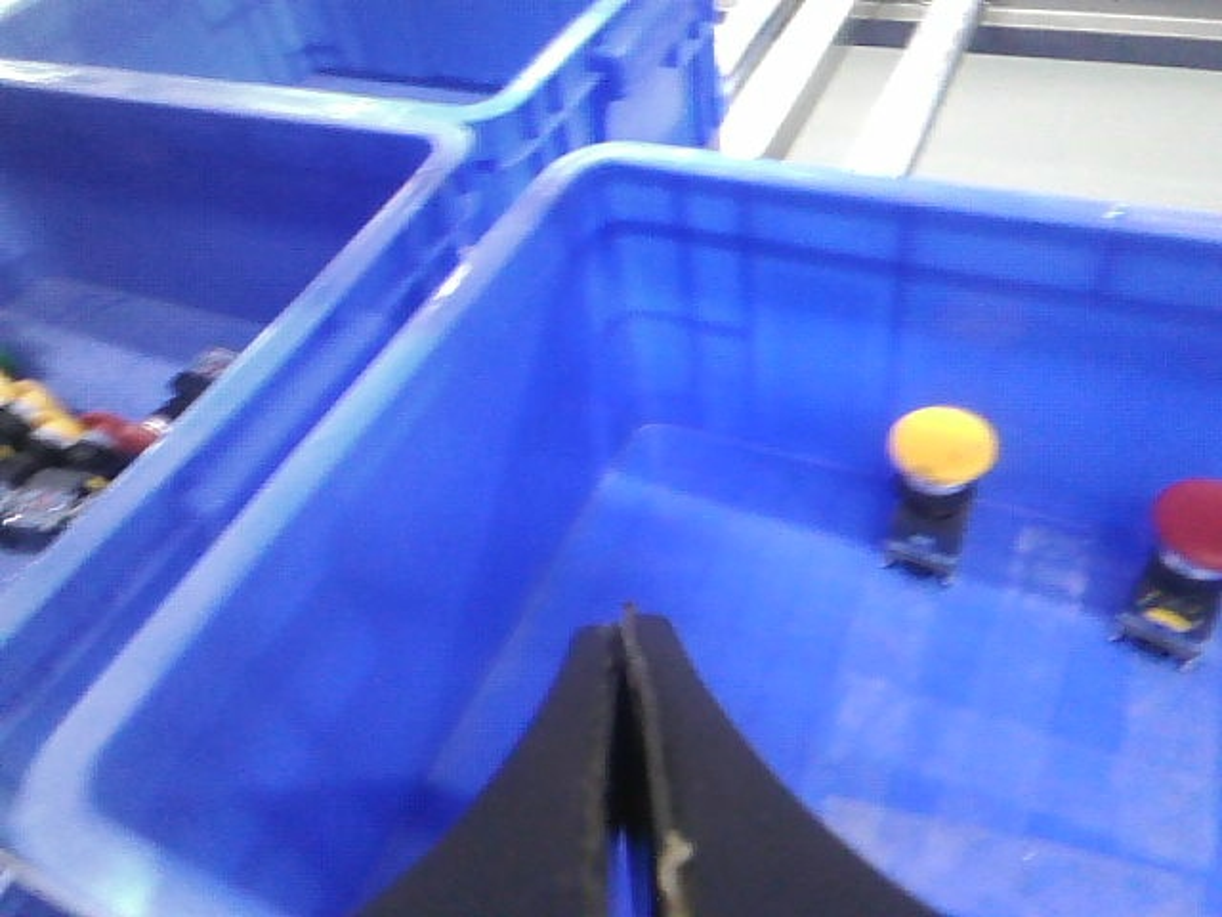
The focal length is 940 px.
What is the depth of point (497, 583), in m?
0.404
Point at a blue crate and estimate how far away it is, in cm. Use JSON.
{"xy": [663, 371], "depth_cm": 47.1}
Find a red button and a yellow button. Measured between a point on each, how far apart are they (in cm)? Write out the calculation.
Red button: pixel (1190, 505), depth ≈ 33.6 cm
Yellow button: pixel (940, 444), depth ≈ 36.9 cm
Difference across the image ≈ 7.9 cm
Depth difference = 36.9 − 33.6 = 3.3 cm
Straight-line distance = √(difference across the image² + depth difference²) = √(7.9² + 3.3²) = 8.6 cm
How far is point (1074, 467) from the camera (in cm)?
40.0
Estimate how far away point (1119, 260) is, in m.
0.328
